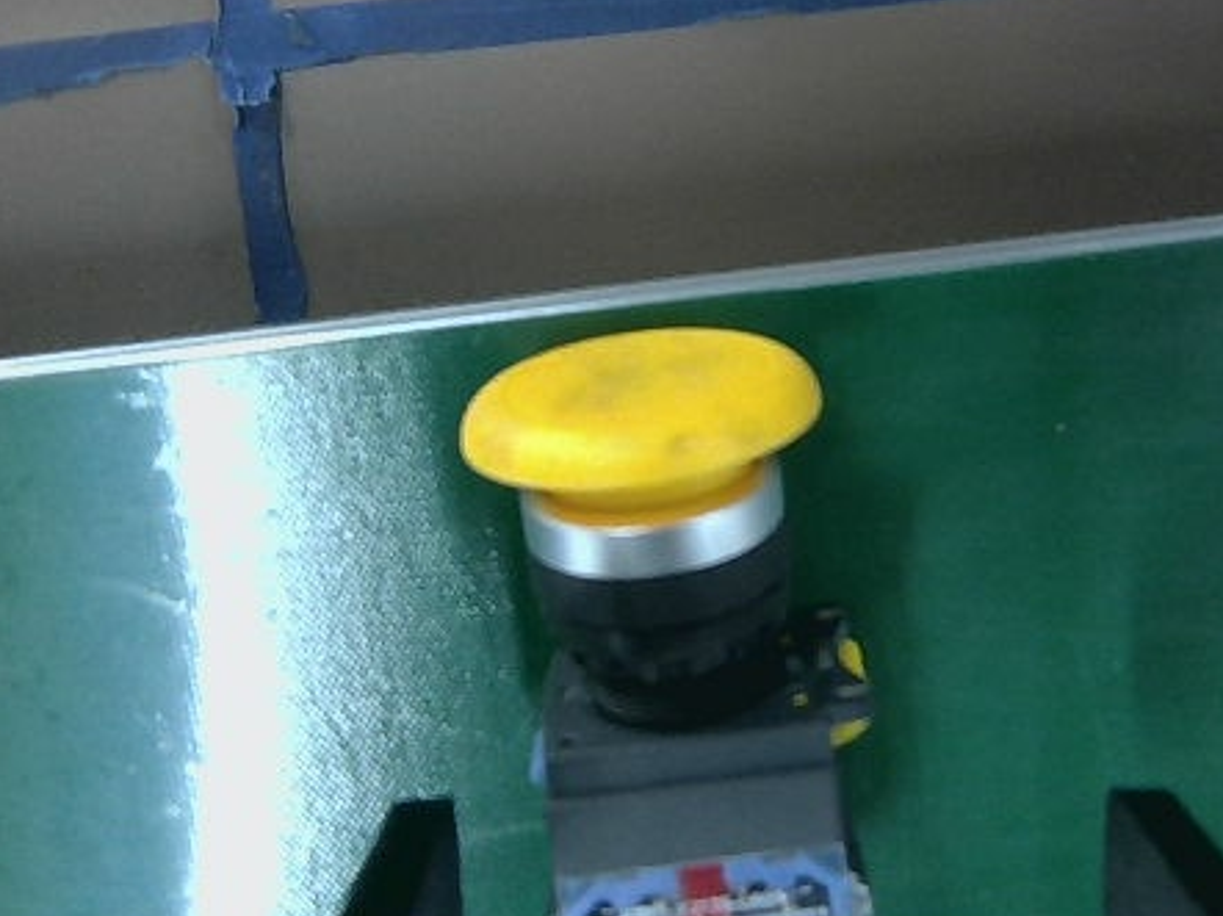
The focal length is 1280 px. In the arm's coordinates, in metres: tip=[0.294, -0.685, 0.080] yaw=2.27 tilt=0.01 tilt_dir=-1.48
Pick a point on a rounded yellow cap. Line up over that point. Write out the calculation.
Rounded yellow cap: at (640, 419)
Where the gripper would land: (778, 849)
Error right in the picture ≈ -0.016 m
Error up in the picture ≈ 0.055 m
Picture right, in the arm's axes = (cos(yaw), sin(yaw)) = (cos(2.27), sin(2.27)) = (-0.644, 0.765)
Picture up, in the arm's axes = (-sin(yaw), cos(yaw)) = (-0.765, -0.644)
Move = error right × picture right + error up × picture up = -0.016 × (-0.644, 0.765) + 0.055 × (-0.765, -0.644) = (-0.032, -0.048) m
Goal = tip + move = (0.294, -0.685) + (-0.032, -0.048) = (0.262, -0.733) m
Length of the move = √((-0.032)² + (-0.048)²) = 0.058 m
Lined up before the move (within 0.02 m)? 0.058 ≥ 0.02, so no
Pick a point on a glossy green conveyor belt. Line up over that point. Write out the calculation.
Glossy green conveyor belt: at (1193, 516)
Where the gripper would land: (778, 849)
Error right in the picture ≈ 0.054 m
Error up in the picture ≈ 0.039 m
Picture right, in the arm's axes = (cos(yaw), sin(yaw)) = (cos(2.27), sin(2.27)) = (-0.644, 0.765)
Picture up, in the arm's axes = (-sin(yaw), cos(yaw)) = (-0.765, -0.644)
Move = error right × picture right + error up × picture up = 0.054 × (-0.644, 0.765) + 0.039 × (-0.765, -0.644) = (-0.065, 0.016) m
Goal = tip + move = (0.294, -0.685) + (-0.065, 0.016) = (0.229, -0.669) m
Length of the move = √((-0.065)² + 0.016²) = 0.067 m
Lined up before the move (within 0.02 m)? 0.067 ≥ 0.02, so no
